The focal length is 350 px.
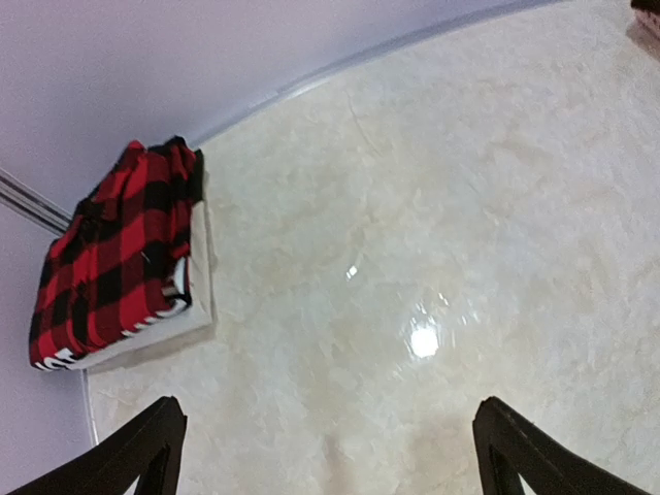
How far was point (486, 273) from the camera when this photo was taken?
0.891 ft

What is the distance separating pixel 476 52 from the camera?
37.1 cm

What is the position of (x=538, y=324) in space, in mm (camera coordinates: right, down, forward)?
(170, 66, 242)

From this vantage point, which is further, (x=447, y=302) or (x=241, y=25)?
(x=241, y=25)

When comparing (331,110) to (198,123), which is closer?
(331,110)

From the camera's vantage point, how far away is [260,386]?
28.8 cm

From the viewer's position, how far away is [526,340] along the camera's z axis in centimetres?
24.1

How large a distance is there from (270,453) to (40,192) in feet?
1.623

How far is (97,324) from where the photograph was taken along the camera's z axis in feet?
0.885

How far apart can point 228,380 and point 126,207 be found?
0.197 meters

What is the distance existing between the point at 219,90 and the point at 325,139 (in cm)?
16.8

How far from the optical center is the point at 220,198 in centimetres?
38.6

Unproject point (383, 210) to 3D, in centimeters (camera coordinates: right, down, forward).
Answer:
(5.1, -2.9, 32.2)

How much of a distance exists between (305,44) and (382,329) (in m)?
0.354

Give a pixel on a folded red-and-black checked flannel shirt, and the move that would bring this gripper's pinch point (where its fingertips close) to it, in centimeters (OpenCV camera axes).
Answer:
[107,259], offset (-21.4, -3.6, 20.4)

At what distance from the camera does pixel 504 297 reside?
26.0 centimetres

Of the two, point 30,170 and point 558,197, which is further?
point 30,170

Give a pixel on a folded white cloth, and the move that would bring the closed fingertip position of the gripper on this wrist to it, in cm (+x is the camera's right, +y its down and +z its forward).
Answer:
(202, 298), offset (-11.8, 0.1, 22.3)

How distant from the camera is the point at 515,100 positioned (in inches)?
12.92
